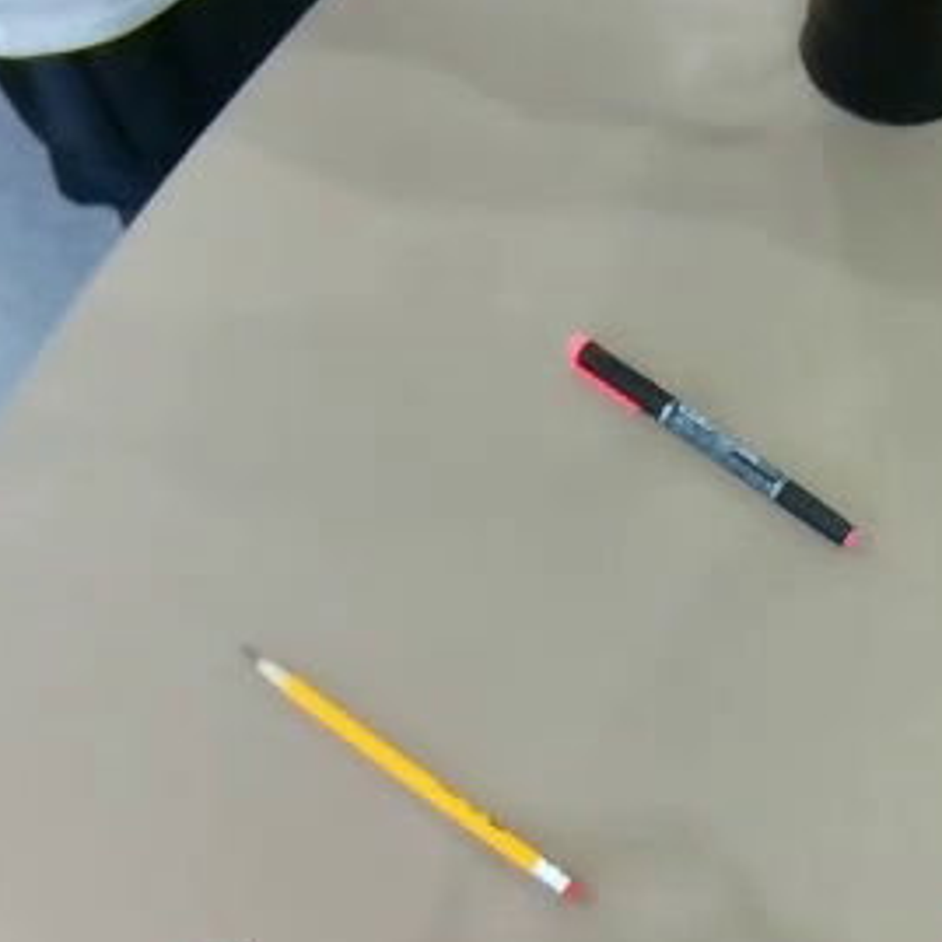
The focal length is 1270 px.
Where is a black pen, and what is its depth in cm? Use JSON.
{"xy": [586, 355], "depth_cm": 49.4}
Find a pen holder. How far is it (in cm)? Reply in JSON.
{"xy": [891, 40], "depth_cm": 46.1}
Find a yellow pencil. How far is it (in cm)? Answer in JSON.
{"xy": [509, 845], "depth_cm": 45.7}
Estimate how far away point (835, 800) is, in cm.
45.9
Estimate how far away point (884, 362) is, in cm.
49.5
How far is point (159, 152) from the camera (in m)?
0.829
